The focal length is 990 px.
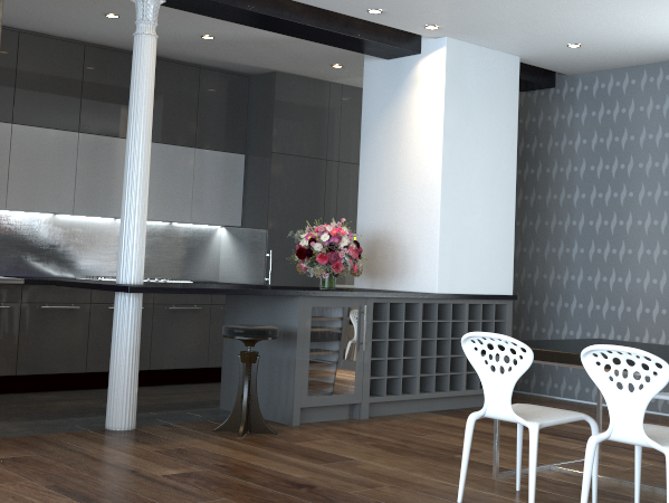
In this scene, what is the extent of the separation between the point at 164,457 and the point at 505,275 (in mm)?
3722

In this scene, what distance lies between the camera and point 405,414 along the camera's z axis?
306 inches

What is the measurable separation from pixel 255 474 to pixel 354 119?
557cm

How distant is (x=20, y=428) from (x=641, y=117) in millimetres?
5608

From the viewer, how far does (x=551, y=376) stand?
9184 millimetres

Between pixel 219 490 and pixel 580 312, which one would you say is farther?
pixel 580 312

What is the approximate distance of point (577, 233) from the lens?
901 centimetres

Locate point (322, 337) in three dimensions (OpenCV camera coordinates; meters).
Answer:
(-0.09, 0.61, 7.13)

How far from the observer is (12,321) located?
7955mm

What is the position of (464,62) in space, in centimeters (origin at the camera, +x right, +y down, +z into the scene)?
(106, -155, 800)

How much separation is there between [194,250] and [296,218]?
42.5 inches

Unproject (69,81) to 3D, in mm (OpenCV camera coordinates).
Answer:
(-2312, -1490, 8643)

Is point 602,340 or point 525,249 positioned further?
point 525,249

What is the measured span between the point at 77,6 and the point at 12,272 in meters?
2.55

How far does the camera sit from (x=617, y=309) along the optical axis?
8670 mm

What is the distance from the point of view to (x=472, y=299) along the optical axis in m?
8.10

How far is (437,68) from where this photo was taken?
7.93 meters

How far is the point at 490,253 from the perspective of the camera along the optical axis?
825 centimetres

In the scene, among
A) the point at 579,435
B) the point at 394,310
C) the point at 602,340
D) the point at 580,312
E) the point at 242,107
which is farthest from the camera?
the point at 242,107

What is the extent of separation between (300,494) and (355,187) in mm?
5680

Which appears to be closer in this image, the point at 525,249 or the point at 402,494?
the point at 402,494

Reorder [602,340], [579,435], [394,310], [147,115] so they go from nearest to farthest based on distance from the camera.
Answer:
[602,340]
[147,115]
[579,435]
[394,310]

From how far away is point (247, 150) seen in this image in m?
9.88
